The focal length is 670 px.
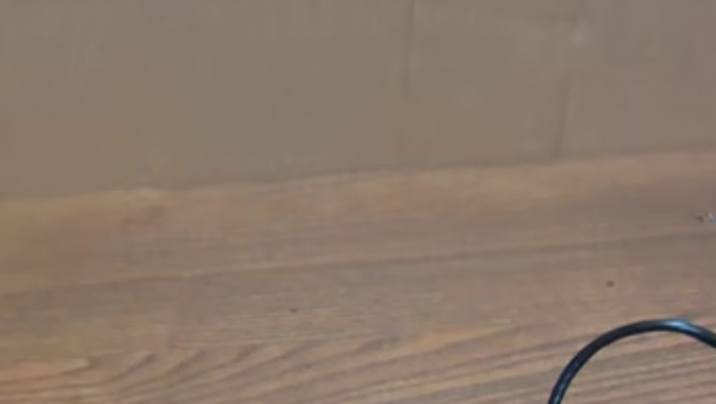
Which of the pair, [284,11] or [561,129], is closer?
[284,11]

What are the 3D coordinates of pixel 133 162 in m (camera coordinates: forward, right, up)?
(0.594, -0.204, 0.036)

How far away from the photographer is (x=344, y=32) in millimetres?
585

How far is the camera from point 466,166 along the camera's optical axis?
642 mm

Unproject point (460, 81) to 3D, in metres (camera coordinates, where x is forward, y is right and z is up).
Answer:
(0.624, 0.086, 0.104)

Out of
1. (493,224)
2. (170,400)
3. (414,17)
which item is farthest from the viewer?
(414,17)

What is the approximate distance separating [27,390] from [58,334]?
52 millimetres

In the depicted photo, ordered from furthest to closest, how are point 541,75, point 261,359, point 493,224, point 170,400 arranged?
point 541,75
point 493,224
point 261,359
point 170,400

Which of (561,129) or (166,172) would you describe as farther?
(561,129)

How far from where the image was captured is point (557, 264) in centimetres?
48.4

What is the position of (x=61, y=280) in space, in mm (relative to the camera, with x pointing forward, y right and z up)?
(449, -210, -55)

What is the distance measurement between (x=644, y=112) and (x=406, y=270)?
0.325 meters

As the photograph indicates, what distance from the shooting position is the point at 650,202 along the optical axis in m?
0.575

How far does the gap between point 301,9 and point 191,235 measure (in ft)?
0.683

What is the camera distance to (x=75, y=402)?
33.9 centimetres

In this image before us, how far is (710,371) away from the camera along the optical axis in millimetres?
384

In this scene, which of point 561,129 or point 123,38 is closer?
point 123,38

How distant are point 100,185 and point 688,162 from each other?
1.727ft

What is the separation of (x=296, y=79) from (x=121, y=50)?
15.1 cm

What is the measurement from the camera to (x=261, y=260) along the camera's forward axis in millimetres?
482

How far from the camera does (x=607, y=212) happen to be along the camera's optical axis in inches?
21.99

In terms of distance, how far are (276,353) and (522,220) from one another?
0.244 metres

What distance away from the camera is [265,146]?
613mm
